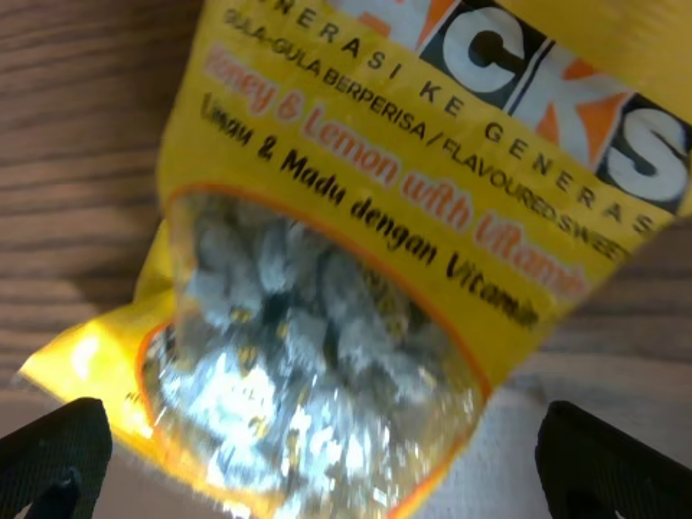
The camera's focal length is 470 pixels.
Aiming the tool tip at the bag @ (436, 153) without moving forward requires 21 millimeters to the right and 53 millimeters up.
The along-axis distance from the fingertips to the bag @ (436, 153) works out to 10 millimeters.
